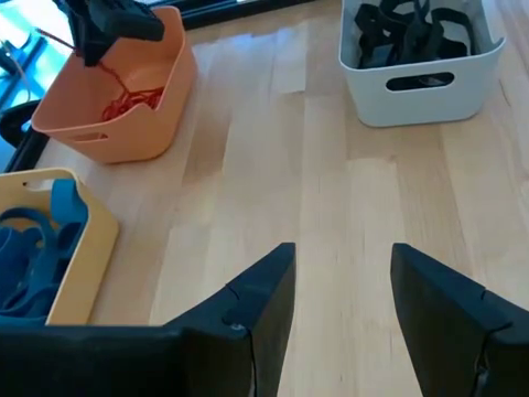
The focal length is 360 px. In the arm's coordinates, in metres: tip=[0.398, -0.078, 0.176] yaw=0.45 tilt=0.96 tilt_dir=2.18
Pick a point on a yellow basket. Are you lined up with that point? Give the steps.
Yellow basket: at (8, 191)
Spot straight below the gripper: (382, 367)
Offset right in the image ≈ -0.360 m
Offset up in the image ≈ 0.172 m
Image right, in the arm's axes = (cos(yaw), sin(yaw)) = (cos(0.45), sin(0.45)) = (0.900, 0.435)
Image up, in the arm's axes = (-sin(yaw), cos(yaw)) = (-0.435, 0.900)
Move = offset right · image right + offset up · image up = -0.360 · (0.900, 0.435) + 0.172 · (-0.435, 0.900) = (-0.399, -0.002) m
New position = tip + move = (0.398, -0.078) + (-0.399, -0.002) = (-0.001, -0.080) m
Distance to move = √((-0.399)² + (-0.002)²) = 0.399 m
Lined up (within 0.02 m)? 0.399 ≥ 0.02, so no
